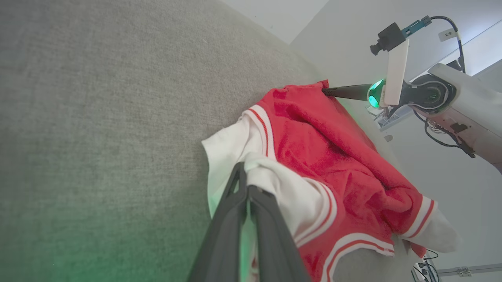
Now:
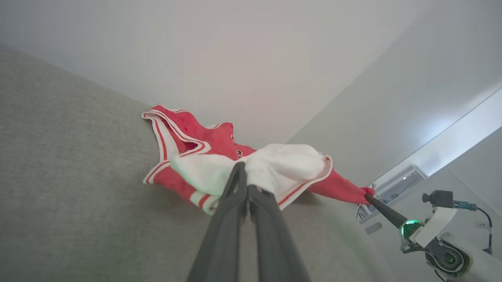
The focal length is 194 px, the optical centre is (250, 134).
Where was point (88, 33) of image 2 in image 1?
out of view
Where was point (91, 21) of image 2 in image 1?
out of view
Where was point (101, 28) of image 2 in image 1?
out of view
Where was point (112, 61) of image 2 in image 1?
out of view
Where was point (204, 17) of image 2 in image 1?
out of view
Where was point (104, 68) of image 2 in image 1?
out of view
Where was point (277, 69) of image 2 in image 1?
out of view
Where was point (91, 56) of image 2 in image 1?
out of view
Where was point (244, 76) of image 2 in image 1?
out of view
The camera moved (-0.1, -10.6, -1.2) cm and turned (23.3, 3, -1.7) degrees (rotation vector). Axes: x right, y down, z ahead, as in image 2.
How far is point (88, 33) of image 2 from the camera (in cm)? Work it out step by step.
Same point in image 1: out of view, so can't triangulate
Estimated depth ≈ 33.4 cm
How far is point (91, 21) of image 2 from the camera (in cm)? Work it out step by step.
Same point in image 1: out of view, so can't triangulate
Estimated depth ≈ 32.5 cm
